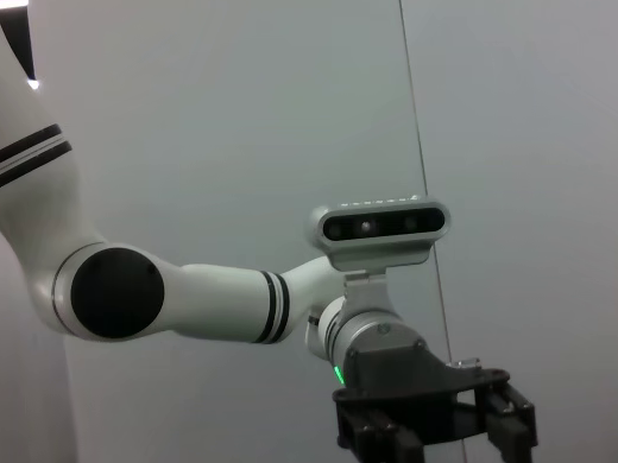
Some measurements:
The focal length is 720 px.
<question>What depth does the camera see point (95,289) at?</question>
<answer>45.5 centimeters</answer>
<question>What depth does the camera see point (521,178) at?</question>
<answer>76.8 centimeters</answer>
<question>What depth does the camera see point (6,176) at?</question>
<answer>44.1 centimeters</answer>
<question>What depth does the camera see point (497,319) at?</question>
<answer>76.6 centimeters</answer>
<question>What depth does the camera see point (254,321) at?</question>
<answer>52.1 centimeters</answer>
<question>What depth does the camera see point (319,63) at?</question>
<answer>75.2 centimeters</answer>
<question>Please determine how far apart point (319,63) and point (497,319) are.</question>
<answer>33.2 centimeters</answer>
